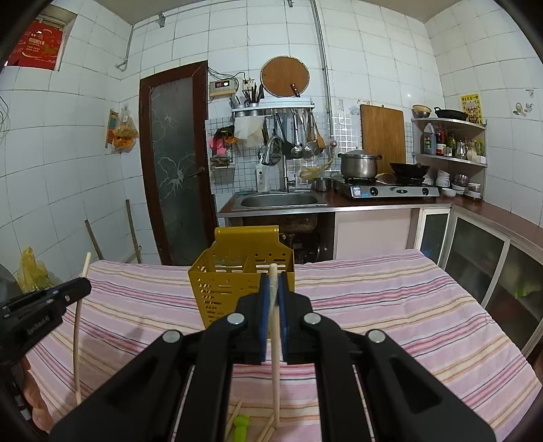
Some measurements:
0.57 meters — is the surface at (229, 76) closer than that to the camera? No
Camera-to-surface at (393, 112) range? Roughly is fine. 1.4 meters
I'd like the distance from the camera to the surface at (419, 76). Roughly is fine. 1.3 meters
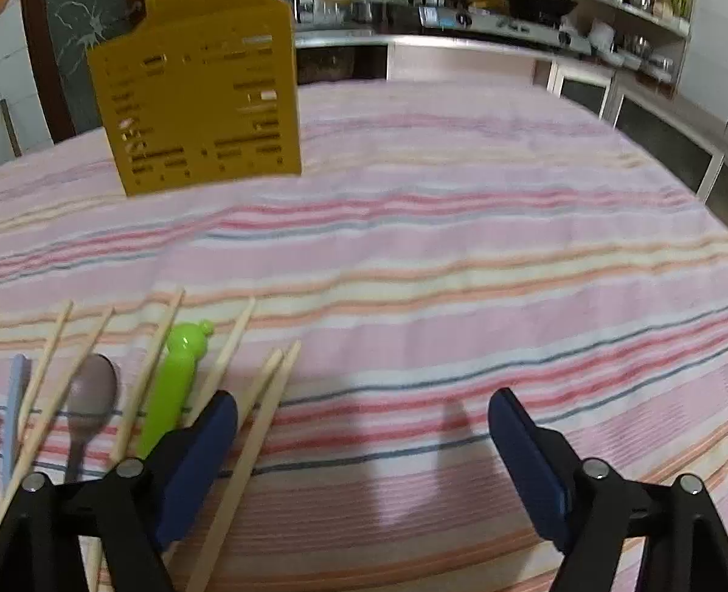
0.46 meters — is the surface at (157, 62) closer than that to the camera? Yes
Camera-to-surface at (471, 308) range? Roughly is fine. 0.2 meters
